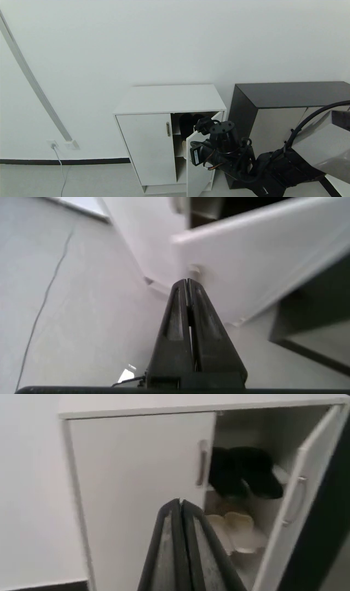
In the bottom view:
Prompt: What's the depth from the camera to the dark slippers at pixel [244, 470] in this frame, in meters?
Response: 0.737 meters

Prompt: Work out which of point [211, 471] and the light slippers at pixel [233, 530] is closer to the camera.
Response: point [211, 471]

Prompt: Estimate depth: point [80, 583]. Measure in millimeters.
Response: 1039 millimeters

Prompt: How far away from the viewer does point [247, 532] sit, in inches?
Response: 34.8 inches

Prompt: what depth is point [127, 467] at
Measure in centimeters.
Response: 57.1 centimeters

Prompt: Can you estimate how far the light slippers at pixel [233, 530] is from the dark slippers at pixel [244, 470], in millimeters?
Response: 219 millimeters

